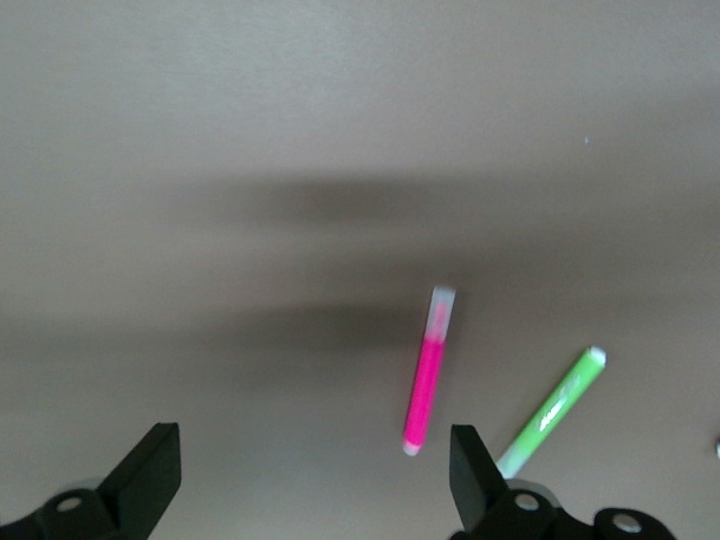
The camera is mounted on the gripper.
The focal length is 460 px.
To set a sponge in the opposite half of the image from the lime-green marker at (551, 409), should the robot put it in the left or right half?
left
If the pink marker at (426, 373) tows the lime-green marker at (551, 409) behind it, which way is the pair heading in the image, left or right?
left
